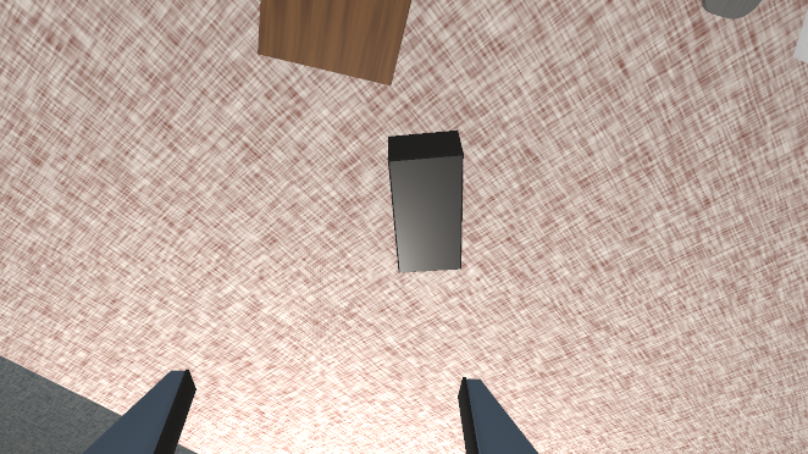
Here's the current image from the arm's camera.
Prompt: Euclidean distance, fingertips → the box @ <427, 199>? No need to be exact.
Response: The box @ <427, 199> is located 13 cm from the end effector's fingertips.

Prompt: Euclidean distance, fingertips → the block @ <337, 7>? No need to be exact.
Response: The block @ <337, 7> is located 12 cm from the end effector's fingertips.

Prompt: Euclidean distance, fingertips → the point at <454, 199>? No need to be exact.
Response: The point at <454, 199> is located 13 cm from the end effector's fingertips.

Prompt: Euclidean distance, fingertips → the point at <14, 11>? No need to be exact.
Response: The point at <14, 11> is located 22 cm from the end effector's fingertips.

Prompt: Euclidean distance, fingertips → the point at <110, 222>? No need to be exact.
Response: The point at <110, 222> is located 21 cm from the end effector's fingertips.

